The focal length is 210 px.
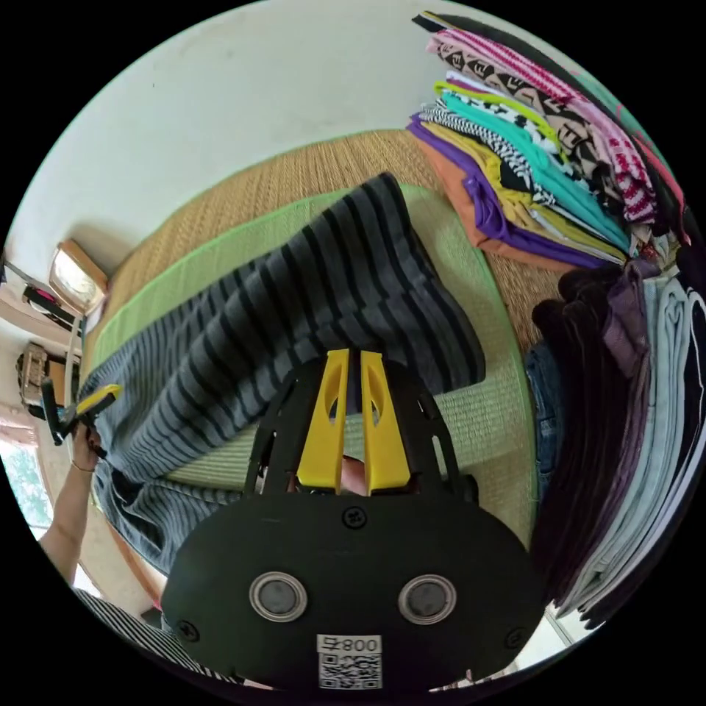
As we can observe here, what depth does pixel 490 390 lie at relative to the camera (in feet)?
0.57

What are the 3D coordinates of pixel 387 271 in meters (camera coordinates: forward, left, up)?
(0.189, -0.030, 0.085)

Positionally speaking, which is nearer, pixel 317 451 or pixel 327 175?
pixel 317 451

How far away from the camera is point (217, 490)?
7.08 inches

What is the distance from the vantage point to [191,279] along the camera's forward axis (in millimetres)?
263

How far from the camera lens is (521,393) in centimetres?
16.7

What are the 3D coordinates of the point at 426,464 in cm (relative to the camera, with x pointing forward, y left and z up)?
(6.3, -2.4, -3.6)

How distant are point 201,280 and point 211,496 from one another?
1.003ft

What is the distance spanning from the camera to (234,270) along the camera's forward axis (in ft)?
0.74

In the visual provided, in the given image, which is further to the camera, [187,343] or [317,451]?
[187,343]

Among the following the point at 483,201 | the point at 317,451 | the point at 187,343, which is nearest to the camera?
the point at 317,451

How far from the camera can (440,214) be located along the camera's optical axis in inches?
8.49

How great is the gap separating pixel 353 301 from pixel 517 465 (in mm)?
233

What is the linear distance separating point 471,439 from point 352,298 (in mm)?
172

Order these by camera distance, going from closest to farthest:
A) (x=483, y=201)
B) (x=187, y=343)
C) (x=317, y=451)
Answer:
1. (x=317, y=451)
2. (x=483, y=201)
3. (x=187, y=343)

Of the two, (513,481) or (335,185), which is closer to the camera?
(513,481)

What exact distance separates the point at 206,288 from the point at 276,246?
0.12 meters

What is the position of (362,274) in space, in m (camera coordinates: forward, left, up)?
(0.186, -0.006, 0.080)

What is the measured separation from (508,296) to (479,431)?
0.15 m

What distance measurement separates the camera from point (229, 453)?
19.1 centimetres

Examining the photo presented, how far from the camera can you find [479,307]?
18.9cm

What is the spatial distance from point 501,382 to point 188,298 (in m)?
0.43

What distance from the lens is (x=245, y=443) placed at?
0.624 feet
